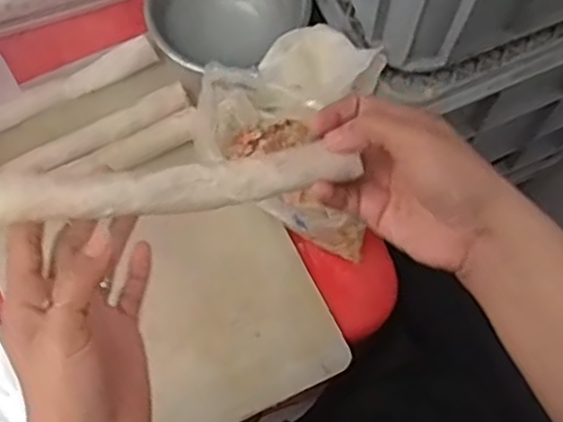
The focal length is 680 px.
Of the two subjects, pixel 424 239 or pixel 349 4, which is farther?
pixel 349 4

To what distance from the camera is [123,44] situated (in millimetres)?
701

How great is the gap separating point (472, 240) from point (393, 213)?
0.054 metres

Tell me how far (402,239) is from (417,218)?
0.016 m

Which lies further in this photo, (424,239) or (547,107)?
(547,107)

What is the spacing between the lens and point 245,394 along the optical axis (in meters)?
0.577

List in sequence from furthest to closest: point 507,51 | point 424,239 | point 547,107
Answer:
point 547,107 → point 507,51 → point 424,239

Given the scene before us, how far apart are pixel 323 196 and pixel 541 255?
133mm

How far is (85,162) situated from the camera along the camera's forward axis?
644 mm

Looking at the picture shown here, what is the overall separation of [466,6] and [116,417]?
1.428 ft

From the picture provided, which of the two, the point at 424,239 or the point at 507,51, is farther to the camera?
the point at 507,51

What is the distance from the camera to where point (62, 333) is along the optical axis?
0.326 m

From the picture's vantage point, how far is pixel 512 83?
0.705 meters

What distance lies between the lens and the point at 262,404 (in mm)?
575

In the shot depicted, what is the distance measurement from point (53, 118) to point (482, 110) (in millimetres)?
434

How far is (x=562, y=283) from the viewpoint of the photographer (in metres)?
0.411

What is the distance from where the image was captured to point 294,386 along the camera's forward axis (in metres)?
0.588

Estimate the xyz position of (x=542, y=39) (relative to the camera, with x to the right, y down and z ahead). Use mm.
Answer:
(244, -158, 695)

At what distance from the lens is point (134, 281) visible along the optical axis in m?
0.424

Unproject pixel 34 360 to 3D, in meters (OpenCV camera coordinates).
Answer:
(-0.125, 0.076, 0.331)

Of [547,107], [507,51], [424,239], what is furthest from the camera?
[547,107]

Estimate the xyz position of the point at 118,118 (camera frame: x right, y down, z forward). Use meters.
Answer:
(-0.159, -0.086, 0.663)

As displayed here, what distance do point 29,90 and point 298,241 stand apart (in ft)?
0.998
